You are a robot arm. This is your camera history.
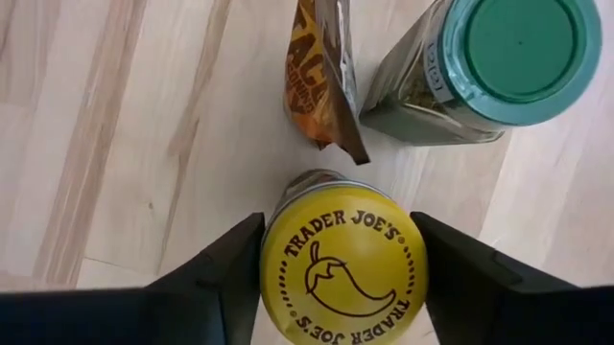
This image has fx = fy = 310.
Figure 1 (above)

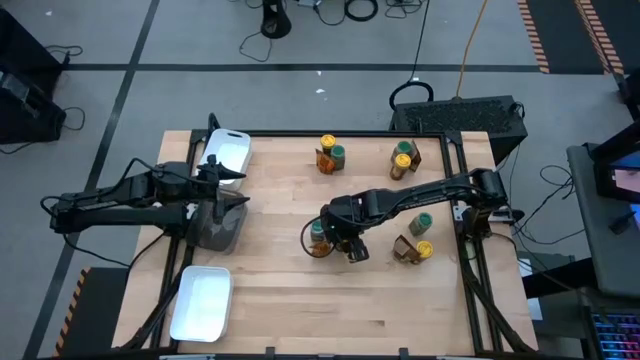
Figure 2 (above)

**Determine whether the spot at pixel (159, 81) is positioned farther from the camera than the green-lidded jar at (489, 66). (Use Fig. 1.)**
Yes.

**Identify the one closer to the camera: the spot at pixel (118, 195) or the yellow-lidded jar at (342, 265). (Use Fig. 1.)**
yellow-lidded jar at (342, 265)

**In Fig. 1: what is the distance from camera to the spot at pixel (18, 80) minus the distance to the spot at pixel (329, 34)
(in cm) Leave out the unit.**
10

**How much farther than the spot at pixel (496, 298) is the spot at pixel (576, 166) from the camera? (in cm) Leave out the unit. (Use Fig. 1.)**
13

